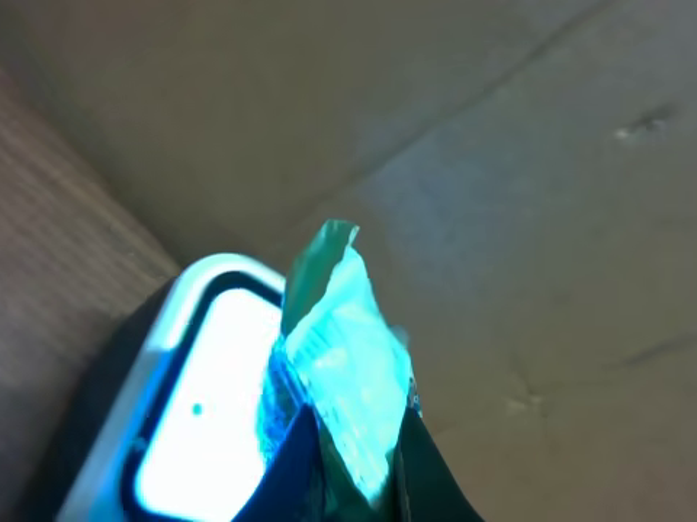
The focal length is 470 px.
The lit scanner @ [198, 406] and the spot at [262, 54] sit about 15.2cm from each other.
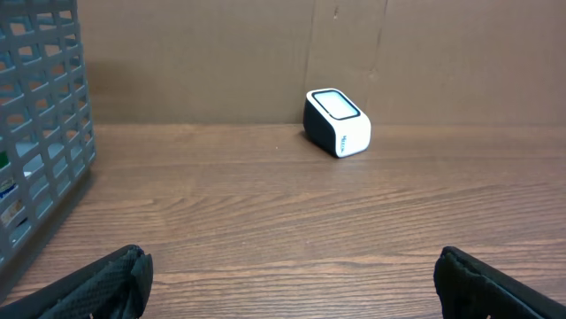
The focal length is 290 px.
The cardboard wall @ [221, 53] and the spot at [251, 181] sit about 27.8cm from each other.
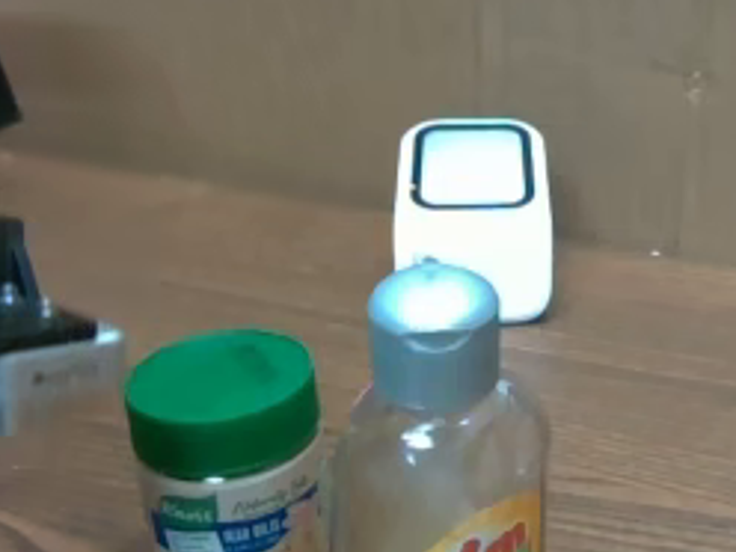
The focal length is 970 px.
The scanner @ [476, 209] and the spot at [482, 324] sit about 33.6cm from each other.
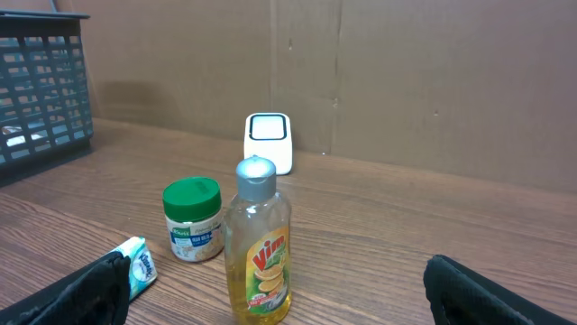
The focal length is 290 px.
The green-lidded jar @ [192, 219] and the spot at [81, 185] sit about 33.1cm from each other.
